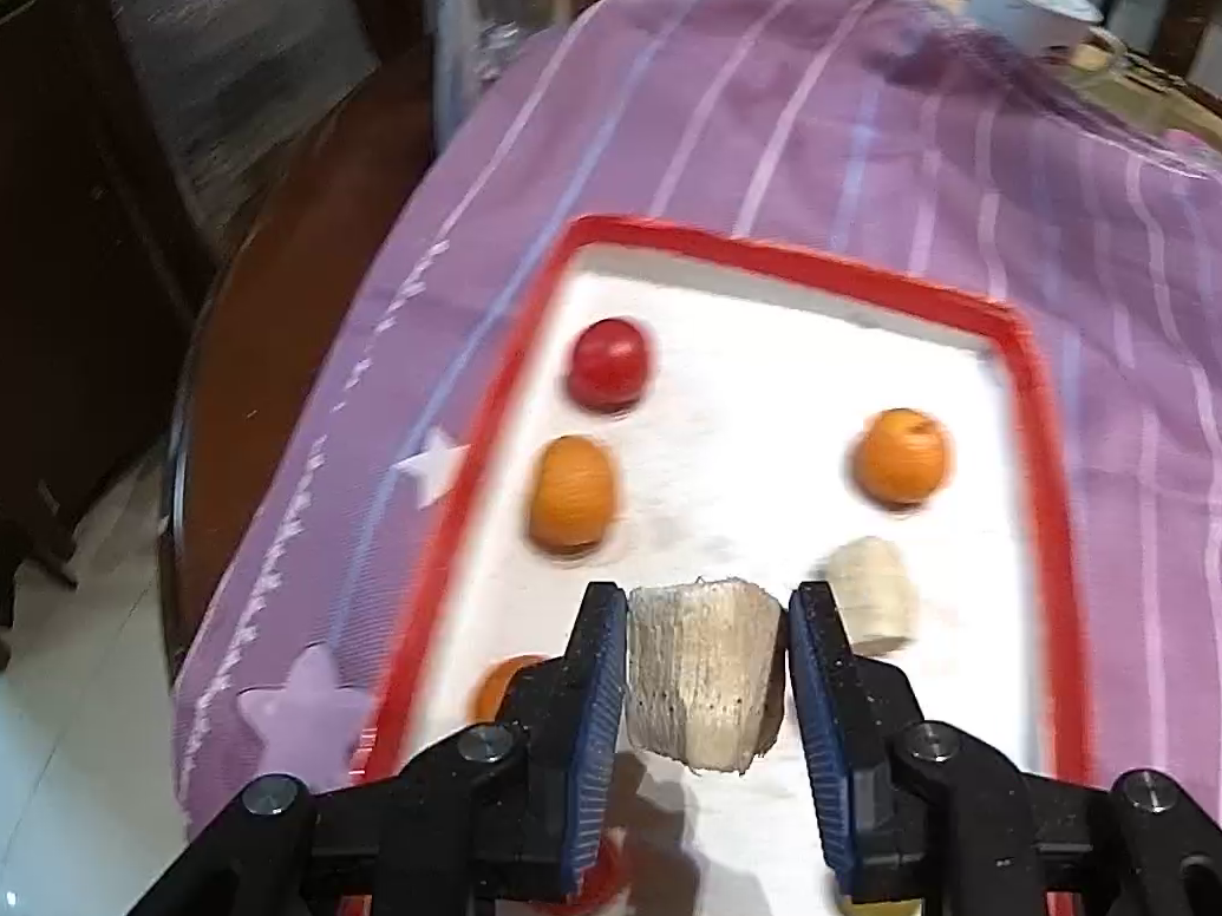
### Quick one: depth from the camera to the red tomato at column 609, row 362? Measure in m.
0.255 m

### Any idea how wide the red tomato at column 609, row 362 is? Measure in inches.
1.1 in

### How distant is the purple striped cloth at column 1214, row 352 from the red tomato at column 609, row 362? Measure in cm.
35.2 cm

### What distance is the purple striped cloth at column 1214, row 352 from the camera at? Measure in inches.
14.0 in

